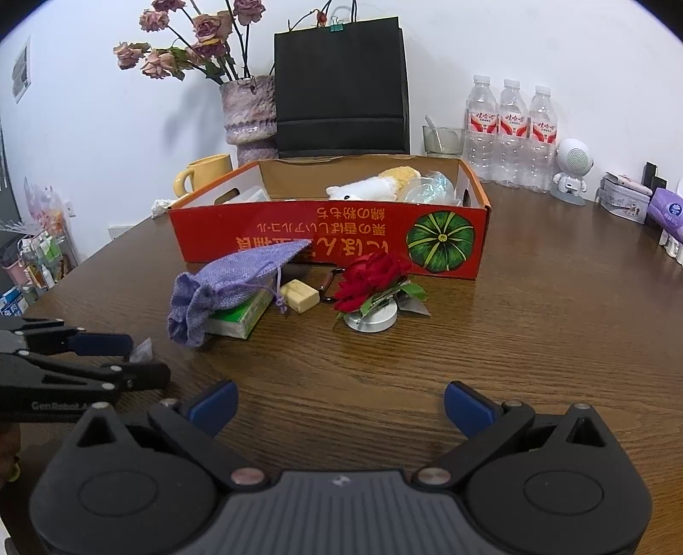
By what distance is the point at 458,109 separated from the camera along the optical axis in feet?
1.75

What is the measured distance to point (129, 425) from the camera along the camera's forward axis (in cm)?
7.0

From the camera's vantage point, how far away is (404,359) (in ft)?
0.69

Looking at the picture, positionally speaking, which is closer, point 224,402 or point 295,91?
point 224,402

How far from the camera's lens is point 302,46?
0.45m

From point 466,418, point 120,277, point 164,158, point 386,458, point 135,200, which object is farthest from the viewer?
point 135,200

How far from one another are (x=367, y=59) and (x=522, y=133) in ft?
1.05

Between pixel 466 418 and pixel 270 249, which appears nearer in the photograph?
pixel 466 418

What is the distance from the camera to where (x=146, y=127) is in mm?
759

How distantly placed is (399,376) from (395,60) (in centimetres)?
52.3

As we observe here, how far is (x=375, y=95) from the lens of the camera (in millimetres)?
474

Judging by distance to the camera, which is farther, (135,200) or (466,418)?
(135,200)

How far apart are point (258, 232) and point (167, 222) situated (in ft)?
1.05

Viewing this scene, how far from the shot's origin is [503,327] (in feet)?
0.74

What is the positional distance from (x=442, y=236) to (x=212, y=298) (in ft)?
0.62

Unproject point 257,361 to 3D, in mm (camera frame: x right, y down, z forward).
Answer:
(-60, 38, 216)

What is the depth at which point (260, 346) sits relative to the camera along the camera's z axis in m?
0.23

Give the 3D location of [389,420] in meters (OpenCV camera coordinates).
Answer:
(0.027, 0.064, 0.172)

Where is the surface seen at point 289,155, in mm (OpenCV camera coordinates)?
(-109, -310, 586)

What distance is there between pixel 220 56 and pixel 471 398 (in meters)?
0.70

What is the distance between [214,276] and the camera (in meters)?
0.23

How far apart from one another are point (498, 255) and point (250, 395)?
28.5 centimetres

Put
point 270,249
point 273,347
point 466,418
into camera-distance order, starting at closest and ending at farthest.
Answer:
point 466,418
point 273,347
point 270,249
